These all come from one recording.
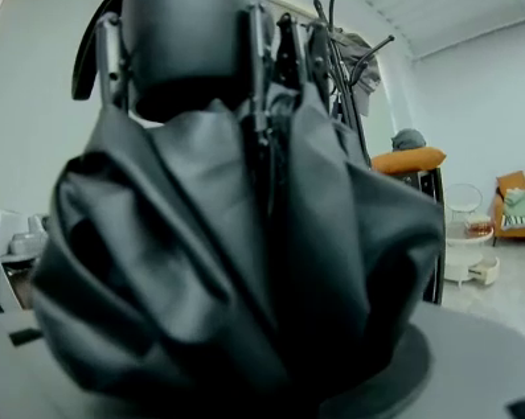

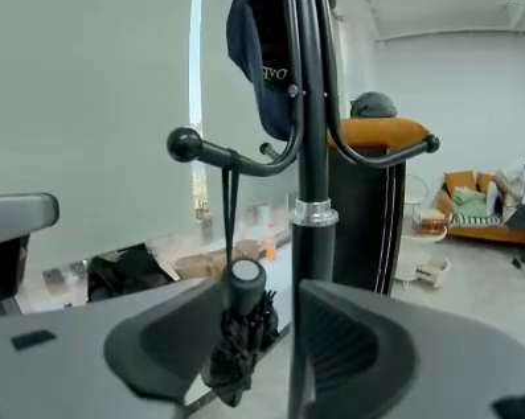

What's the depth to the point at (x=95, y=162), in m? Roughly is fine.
0.5 m
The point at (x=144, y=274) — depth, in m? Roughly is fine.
0.6 m
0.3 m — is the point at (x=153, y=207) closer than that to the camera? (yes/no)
No
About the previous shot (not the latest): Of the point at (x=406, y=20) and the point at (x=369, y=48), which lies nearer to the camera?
The point at (x=369, y=48)
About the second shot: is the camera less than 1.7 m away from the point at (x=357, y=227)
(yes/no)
Yes
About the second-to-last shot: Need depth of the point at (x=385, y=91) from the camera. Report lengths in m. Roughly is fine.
1.8 m
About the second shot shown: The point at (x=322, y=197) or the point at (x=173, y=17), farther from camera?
The point at (x=173, y=17)
